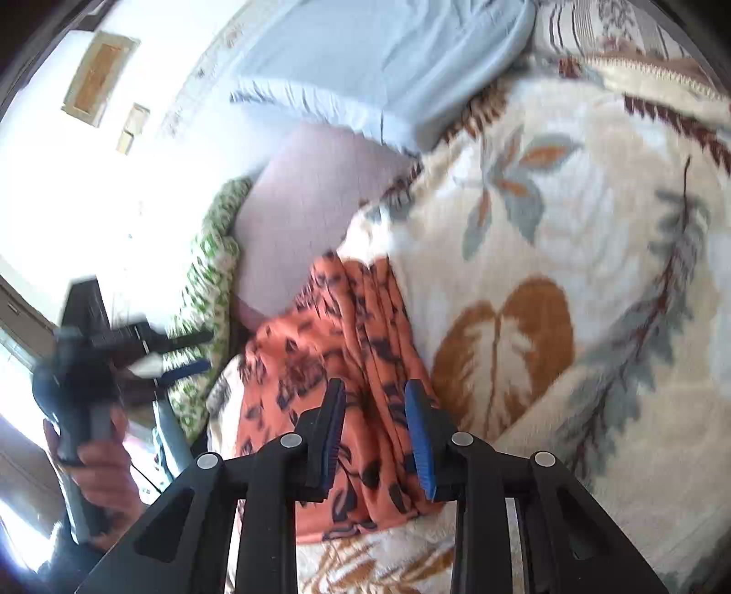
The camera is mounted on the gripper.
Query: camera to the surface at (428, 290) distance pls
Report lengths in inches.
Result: Around 10.0 in.
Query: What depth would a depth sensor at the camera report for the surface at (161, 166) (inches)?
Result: I'd estimate 22.9 in.
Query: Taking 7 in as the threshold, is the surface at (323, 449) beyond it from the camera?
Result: no
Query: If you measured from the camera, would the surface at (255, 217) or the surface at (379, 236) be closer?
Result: The closer one is the surface at (379, 236).
